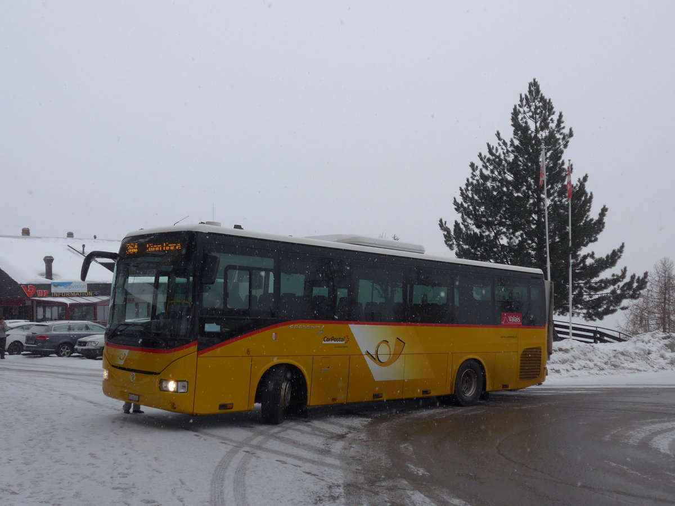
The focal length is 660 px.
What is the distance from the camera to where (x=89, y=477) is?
6785 mm

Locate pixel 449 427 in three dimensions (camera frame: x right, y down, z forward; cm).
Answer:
(189, 295, 1116)

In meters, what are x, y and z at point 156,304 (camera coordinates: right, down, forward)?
(-2.74, 0.78, 9.98)

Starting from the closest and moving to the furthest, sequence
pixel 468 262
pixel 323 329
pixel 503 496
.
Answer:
1. pixel 503 496
2. pixel 323 329
3. pixel 468 262

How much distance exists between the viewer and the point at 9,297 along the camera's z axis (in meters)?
47.9

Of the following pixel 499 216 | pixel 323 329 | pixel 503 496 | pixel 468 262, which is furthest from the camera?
pixel 499 216

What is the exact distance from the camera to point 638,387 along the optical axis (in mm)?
18500

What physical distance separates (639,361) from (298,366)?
59.0ft

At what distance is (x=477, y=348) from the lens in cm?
1479

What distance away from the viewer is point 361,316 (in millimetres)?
12281

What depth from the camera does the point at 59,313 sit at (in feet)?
158

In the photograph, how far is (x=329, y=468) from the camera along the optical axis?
7797 mm

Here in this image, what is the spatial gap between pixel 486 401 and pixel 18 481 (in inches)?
445

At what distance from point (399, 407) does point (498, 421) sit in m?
2.75

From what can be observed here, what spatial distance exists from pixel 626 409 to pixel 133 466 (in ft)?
34.3

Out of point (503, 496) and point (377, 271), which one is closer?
point (503, 496)

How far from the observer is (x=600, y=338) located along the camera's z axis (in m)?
36.8

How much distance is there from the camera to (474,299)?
48.3ft

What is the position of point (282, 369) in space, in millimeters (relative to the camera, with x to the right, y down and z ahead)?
(-914, 1915, 10883)

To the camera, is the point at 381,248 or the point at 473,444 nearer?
the point at 473,444

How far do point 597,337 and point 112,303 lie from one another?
3085 centimetres

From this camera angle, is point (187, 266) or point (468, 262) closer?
point (187, 266)

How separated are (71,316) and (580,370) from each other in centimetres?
3760
